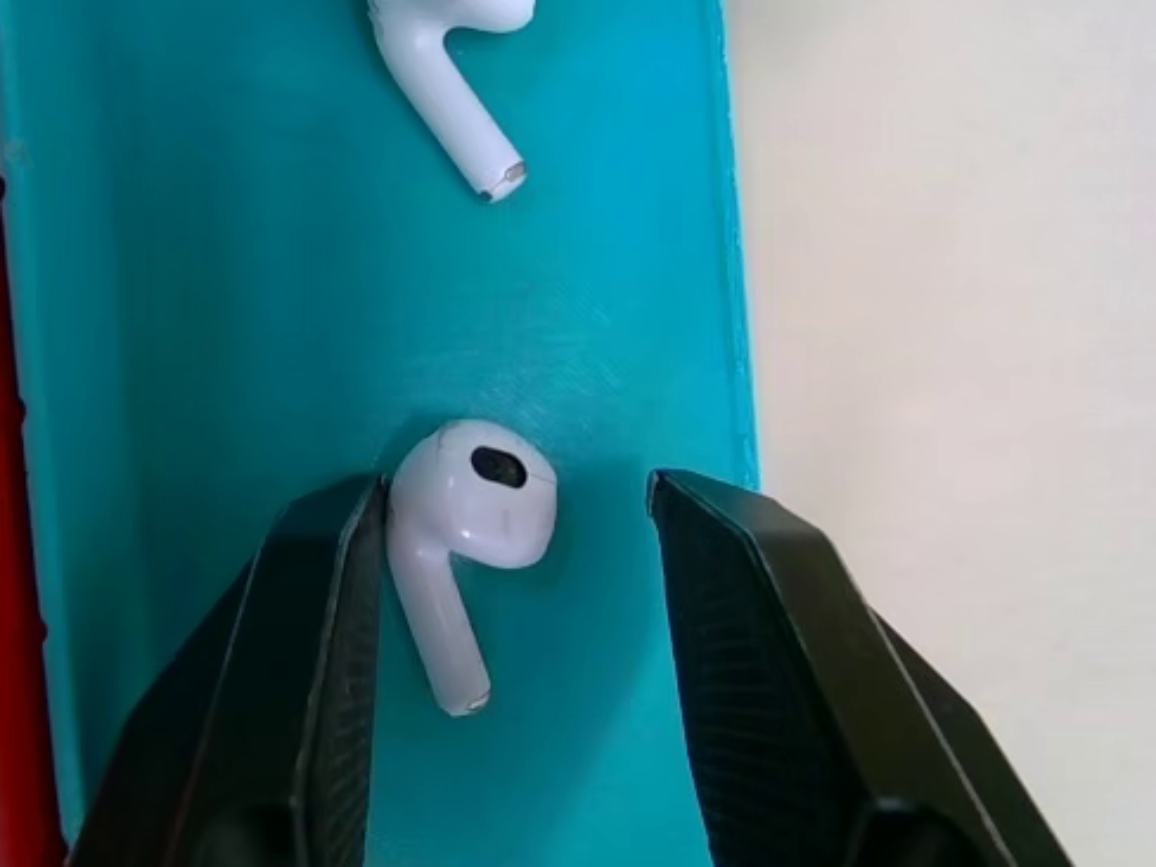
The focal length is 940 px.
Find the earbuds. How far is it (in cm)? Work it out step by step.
Pixel: (458, 529)
Edge pixels: (417, 648), (503, 427)
Apparent size = √((503 − 417)² + (648 − 427)²) = 237 px
True size ≈ 2.6 cm
Depth = focal length × true size / apparent size = 940 × 2.6 / 237 = 10.3 cm
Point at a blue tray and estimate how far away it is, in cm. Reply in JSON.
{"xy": [197, 268], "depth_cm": 10.1}
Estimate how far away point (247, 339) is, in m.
0.102
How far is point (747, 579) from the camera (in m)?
0.072
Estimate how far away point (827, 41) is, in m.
0.121
